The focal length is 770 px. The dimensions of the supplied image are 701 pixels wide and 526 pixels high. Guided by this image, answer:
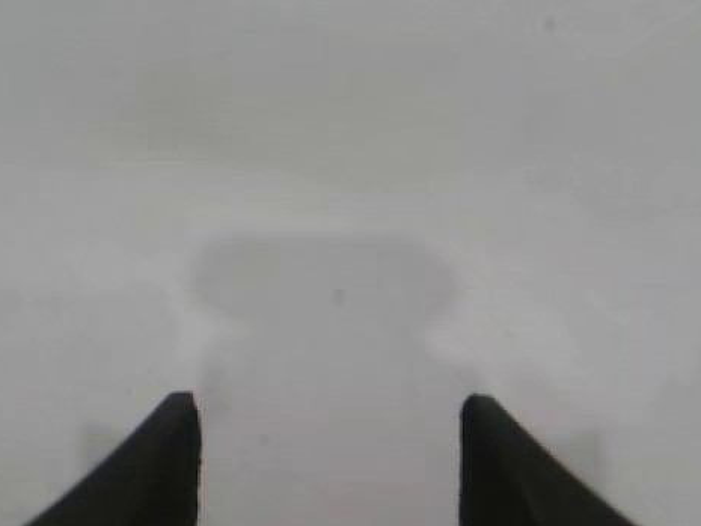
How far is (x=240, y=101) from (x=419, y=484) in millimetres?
125

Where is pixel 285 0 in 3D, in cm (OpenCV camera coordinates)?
(-2.0, -8.1, 23.7)

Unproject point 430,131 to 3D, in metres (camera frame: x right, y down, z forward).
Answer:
(0.024, -0.040, 0.233)

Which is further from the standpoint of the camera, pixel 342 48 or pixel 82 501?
pixel 342 48

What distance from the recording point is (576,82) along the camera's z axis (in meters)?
0.236

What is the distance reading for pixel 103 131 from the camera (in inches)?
9.15

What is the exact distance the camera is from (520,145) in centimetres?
23.3

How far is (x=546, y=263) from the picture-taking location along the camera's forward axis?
23.0 centimetres

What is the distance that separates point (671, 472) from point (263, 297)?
12.8 centimetres

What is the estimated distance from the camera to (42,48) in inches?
9.23

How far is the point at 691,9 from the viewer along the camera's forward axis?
24.0 cm

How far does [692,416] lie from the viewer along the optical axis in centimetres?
22.7

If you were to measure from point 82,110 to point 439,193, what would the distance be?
0.111m

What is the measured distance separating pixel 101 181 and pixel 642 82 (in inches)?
6.53

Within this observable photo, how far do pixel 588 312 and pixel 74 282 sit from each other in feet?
0.498

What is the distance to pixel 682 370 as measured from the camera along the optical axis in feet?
0.749

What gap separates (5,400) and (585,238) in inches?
6.95

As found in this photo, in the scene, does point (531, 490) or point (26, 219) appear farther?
point (26, 219)

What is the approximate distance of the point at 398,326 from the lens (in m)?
0.228

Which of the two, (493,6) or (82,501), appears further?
(493,6)

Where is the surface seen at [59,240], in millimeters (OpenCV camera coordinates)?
(-87, -7, 229)
